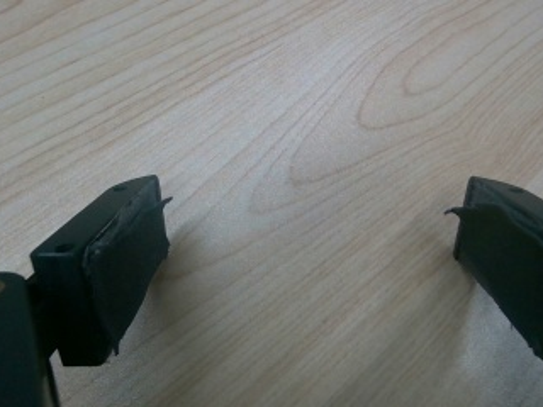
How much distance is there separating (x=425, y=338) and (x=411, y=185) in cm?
4.7

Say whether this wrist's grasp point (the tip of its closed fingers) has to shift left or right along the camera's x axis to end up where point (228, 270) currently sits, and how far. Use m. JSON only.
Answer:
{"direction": "left", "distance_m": 0.027}

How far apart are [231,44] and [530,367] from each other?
0.482 ft

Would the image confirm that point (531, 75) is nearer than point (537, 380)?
No

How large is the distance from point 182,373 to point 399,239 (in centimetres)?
7.5

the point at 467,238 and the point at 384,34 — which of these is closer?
the point at 467,238

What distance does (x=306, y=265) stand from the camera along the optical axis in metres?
0.110

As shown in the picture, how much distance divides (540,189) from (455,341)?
0.200 ft

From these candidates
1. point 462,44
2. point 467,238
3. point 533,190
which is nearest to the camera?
point 467,238

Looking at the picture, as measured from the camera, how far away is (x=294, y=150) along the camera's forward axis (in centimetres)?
12.5

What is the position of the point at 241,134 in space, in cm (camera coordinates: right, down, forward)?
(-1.0, -2.4, 12.8)

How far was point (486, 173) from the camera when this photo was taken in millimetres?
124

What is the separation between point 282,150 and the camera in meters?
0.125

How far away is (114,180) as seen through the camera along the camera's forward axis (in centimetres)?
12.2

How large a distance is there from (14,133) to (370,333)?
134 mm

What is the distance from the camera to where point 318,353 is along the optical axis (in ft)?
0.340

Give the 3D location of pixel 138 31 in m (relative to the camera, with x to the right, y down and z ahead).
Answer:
(-0.052, -0.068, 0.146)

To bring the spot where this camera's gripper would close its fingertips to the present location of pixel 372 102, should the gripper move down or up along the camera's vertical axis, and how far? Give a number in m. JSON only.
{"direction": "up", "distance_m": 0.039}

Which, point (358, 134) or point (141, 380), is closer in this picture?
point (141, 380)

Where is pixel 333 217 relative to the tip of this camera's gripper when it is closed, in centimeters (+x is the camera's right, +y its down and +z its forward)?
(0.6, 0.3, 0.5)

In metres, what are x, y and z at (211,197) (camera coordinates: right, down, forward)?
(-0.019, -0.002, 0.118)

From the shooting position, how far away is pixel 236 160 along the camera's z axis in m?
0.124

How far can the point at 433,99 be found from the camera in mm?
132

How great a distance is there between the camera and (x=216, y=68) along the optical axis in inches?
5.47

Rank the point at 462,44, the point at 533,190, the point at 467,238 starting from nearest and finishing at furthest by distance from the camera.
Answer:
the point at 467,238 → the point at 533,190 → the point at 462,44

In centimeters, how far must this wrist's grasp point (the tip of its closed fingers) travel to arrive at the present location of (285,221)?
1.1
